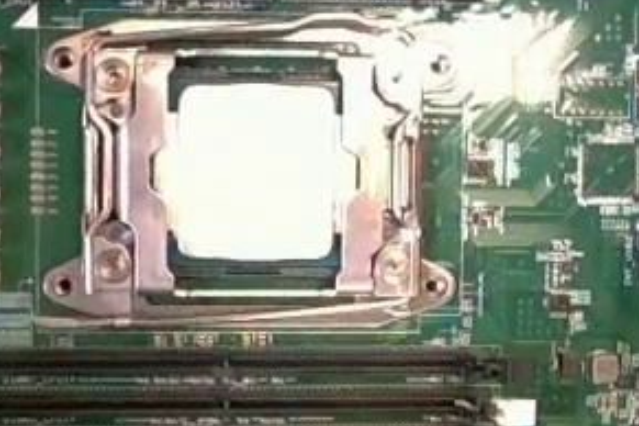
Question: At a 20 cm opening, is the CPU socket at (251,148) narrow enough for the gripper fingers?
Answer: Yes.

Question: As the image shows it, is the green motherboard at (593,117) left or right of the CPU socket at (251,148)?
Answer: Right.

